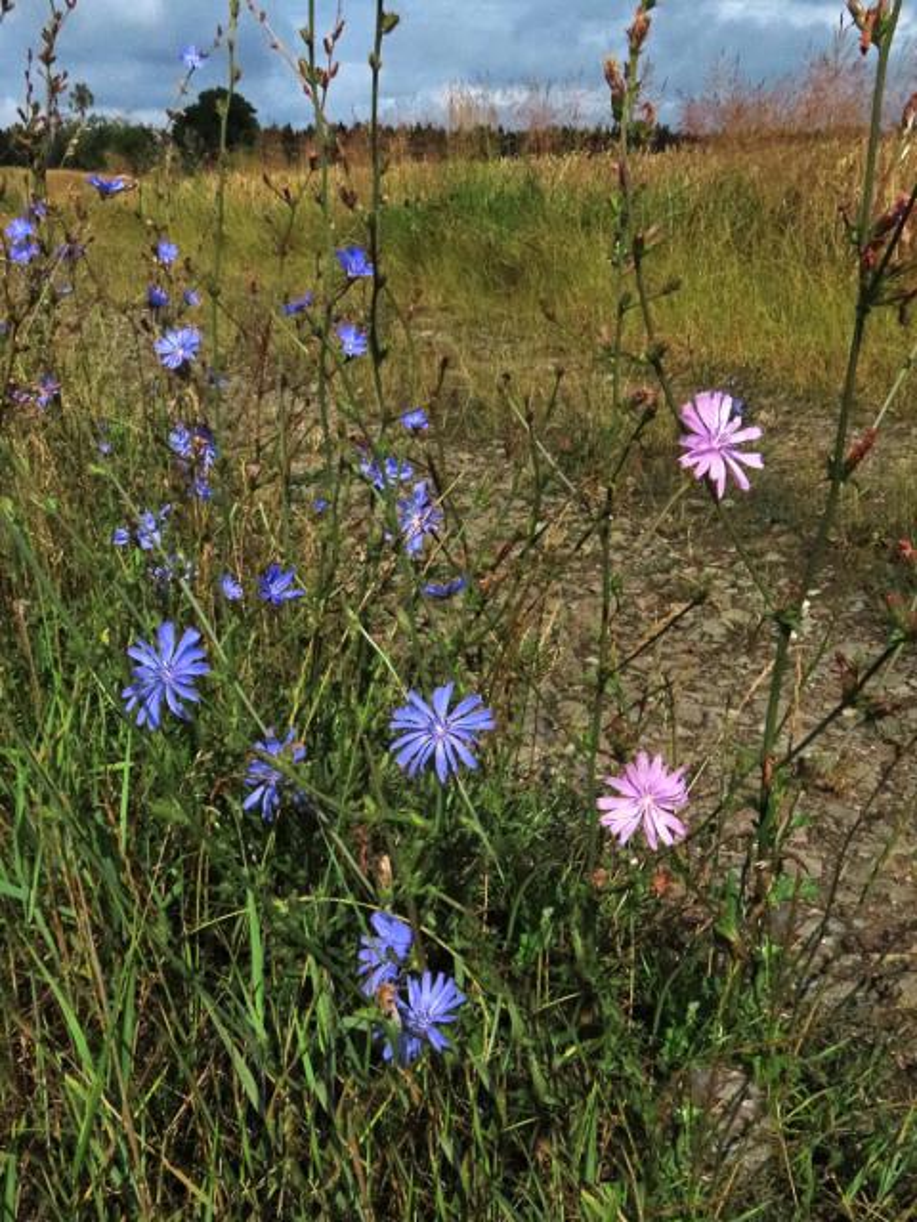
The Euclidean distance from the blue chicory flower near 438,732 to the clump of flowers near 405,993 measures 9.3 centimetres.
Between the clump of flowers near 405,993 and point 854,779, the object deeper in the scene is point 854,779.
In camera coordinates, the pink chicory flower near 717,440 has a depth of 63.1 centimetres.
From the lens, point 476,999 is about 69.7 centimetres away.
From where the picture was taken, the blue chicory flower near 438,732 is about 66.2 centimetres away.
The camera's distance to point 648,976 comes out to 75.6 centimetres.
